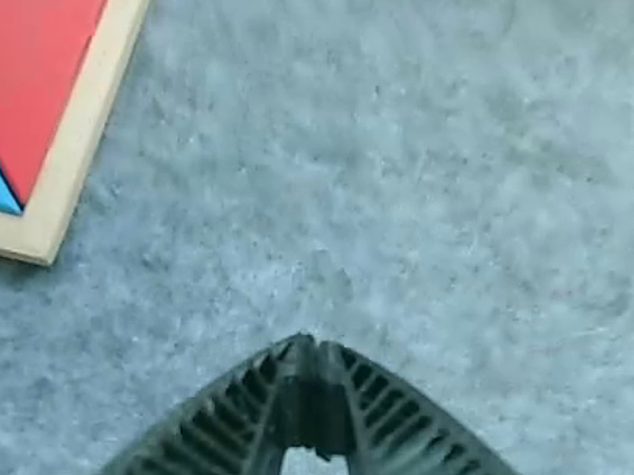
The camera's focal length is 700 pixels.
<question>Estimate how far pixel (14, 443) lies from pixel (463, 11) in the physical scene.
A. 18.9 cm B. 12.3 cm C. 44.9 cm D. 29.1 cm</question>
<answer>A</answer>
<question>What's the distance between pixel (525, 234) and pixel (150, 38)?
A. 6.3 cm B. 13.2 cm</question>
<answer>B</answer>
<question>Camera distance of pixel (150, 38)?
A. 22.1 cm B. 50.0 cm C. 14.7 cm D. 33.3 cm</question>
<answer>A</answer>
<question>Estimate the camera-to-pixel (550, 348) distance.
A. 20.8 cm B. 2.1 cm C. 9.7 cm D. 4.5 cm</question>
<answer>A</answer>
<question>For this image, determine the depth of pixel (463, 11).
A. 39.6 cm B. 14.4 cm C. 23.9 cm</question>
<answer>C</answer>
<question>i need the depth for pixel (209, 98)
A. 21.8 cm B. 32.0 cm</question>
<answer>A</answer>
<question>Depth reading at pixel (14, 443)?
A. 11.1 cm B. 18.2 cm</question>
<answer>B</answer>
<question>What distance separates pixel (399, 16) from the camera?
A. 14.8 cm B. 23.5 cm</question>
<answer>B</answer>
